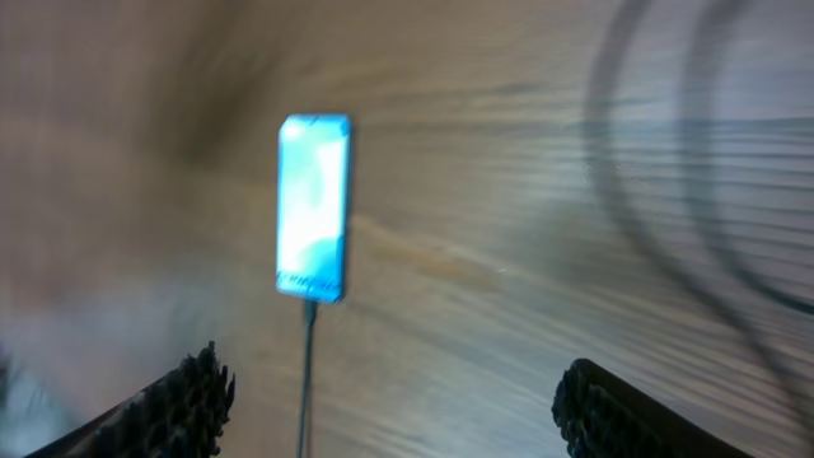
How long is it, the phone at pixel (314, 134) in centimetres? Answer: 16.5
